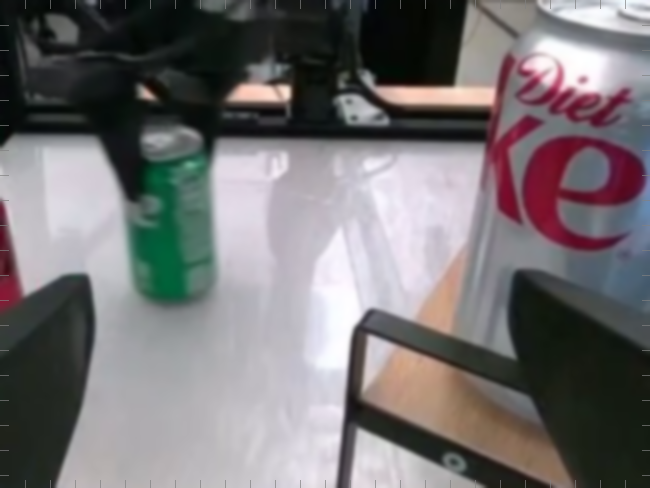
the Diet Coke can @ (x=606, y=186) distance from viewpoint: 165 millimetres
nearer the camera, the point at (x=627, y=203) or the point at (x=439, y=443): the point at (x=627, y=203)
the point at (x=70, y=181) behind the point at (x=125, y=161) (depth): 251 millimetres
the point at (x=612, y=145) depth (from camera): 160 millimetres
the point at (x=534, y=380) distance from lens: 105 millimetres
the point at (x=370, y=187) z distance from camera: 693 millimetres
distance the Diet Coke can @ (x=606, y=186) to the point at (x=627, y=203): 7 millimetres
